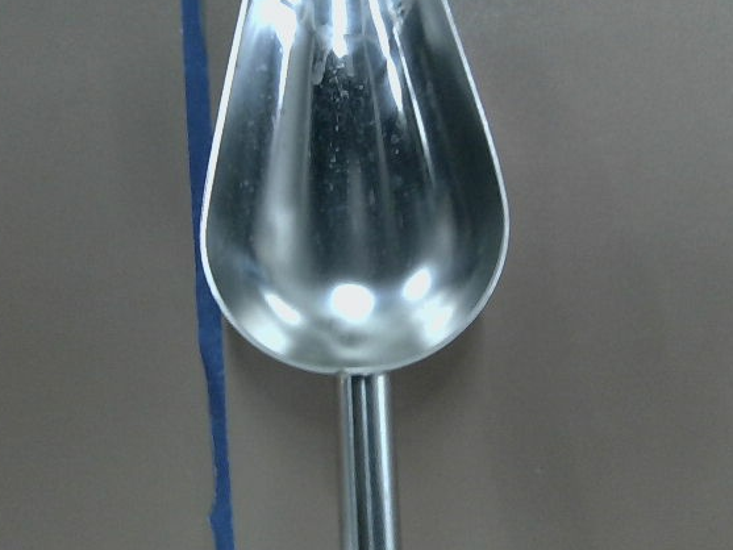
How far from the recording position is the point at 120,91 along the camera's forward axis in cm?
24.2

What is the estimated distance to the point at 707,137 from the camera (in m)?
0.227

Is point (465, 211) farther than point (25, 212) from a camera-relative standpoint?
No

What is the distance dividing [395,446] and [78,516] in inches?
5.12

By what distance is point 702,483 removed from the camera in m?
0.228

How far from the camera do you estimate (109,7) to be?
0.242 metres

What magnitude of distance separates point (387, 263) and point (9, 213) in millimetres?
156

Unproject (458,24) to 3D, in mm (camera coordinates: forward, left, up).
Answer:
(232, -35, 96)

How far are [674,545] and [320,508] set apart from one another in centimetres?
13.3

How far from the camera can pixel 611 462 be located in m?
0.230

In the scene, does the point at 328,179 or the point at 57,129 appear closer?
the point at 328,179

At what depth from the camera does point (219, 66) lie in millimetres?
239

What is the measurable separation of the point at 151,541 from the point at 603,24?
26.5cm

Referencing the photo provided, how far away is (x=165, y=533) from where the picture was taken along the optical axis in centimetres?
24.0

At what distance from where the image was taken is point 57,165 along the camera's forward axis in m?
0.243

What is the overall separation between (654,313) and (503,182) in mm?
75

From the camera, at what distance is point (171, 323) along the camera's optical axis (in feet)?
0.789

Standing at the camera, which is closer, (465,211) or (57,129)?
(465,211)

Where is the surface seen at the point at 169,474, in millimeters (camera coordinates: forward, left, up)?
(240, 78, -79)

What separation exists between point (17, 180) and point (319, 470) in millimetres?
168

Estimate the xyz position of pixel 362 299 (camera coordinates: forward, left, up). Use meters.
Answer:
(0.214, 0.001, -0.009)
